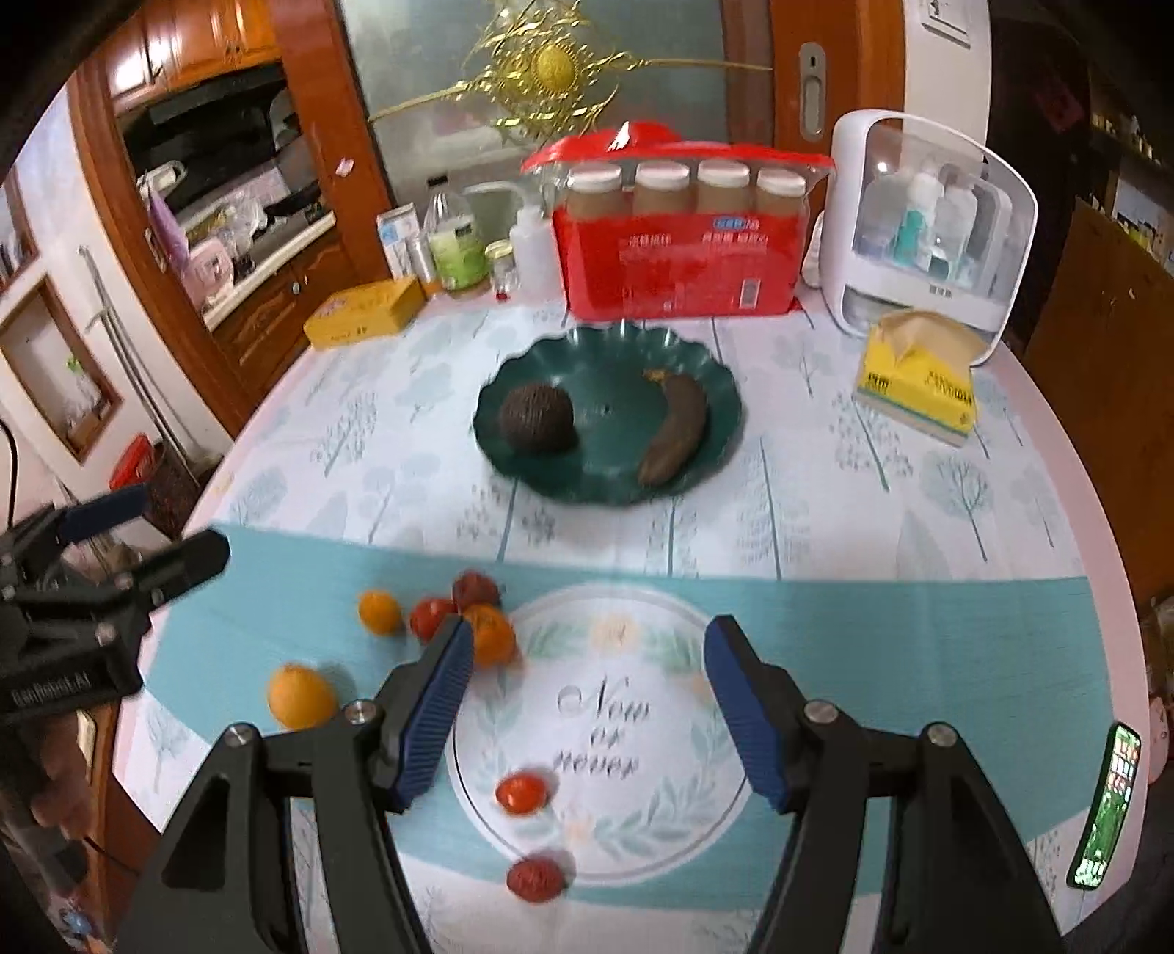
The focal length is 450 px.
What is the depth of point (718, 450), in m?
0.341
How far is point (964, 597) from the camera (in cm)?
25.8
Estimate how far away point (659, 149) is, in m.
0.338
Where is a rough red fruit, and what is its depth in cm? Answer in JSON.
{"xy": [536, 879], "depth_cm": 17.9}
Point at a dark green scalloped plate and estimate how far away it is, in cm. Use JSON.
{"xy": [601, 362], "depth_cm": 44.8}
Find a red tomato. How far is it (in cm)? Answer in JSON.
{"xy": [430, 610], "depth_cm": 28.5}
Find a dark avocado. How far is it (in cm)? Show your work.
Location: (536, 419)
Edges: (499, 418), (573, 418)
Size in pixels = 573 − 499 = 74 px
True size ≈ 6.0 cm
Depth = focal length × true size ÷ size in pixels = 450 × 6.0 ÷ 74 = 36.5 cm
